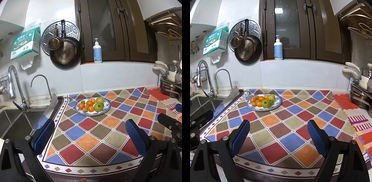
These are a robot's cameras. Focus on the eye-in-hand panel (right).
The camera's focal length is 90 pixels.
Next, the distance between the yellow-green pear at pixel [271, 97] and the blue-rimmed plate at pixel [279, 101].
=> 54 millimetres
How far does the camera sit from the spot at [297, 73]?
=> 593 millimetres
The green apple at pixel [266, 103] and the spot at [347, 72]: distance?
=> 649 millimetres
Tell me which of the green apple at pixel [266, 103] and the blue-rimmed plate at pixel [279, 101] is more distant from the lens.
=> The blue-rimmed plate
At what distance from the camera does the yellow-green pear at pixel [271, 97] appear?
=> 513 millimetres
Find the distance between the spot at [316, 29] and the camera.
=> 503 millimetres
